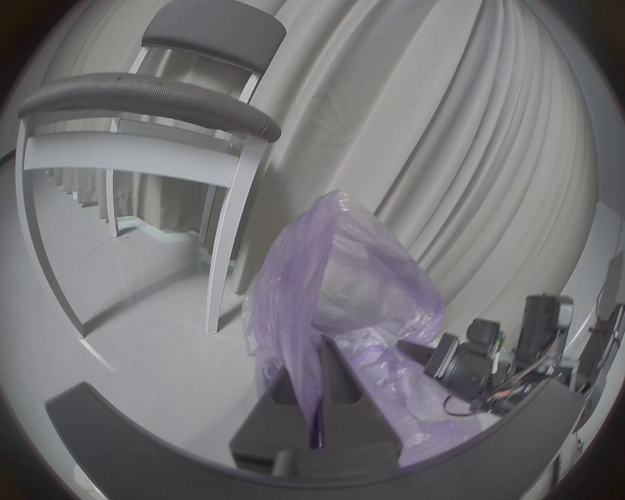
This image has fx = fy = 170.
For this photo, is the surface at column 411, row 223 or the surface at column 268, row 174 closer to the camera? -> the surface at column 268, row 174
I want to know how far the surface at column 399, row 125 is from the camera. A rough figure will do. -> 28 cm
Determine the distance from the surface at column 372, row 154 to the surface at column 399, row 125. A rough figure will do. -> 9 cm
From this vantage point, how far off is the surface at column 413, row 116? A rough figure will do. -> 26 cm
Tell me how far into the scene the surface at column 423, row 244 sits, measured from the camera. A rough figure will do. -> 41 cm
